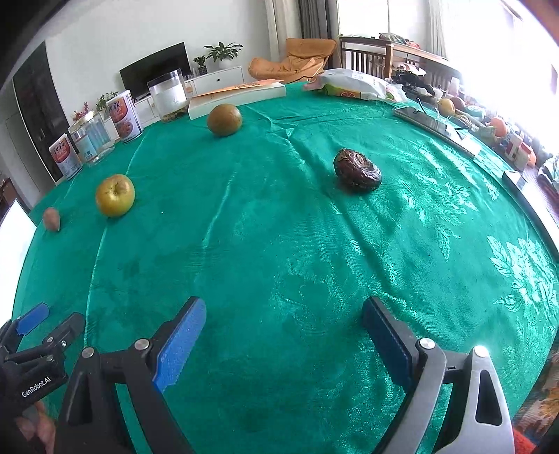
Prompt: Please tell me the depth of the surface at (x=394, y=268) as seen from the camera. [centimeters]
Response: around 12.9 centimeters

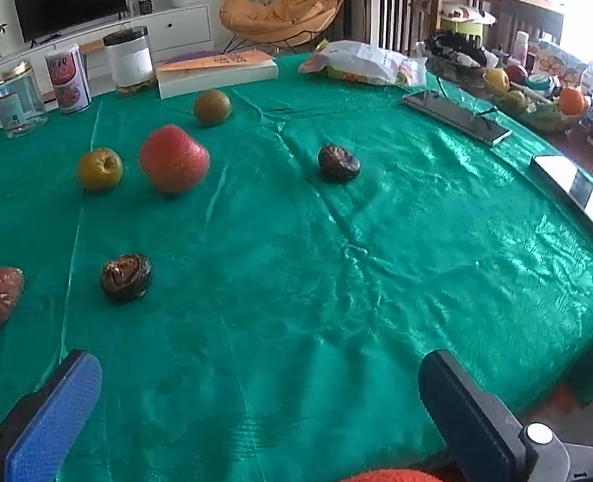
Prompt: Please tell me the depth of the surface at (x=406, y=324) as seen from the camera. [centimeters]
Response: around 25.0 centimeters

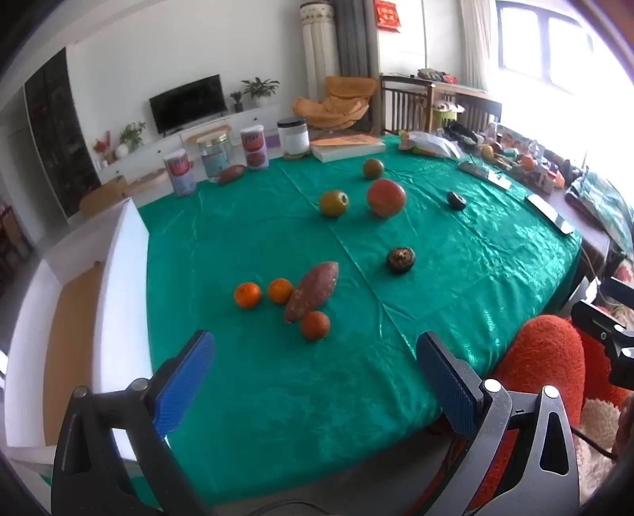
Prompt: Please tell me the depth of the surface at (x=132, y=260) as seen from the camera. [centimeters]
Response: around 32.0 centimeters

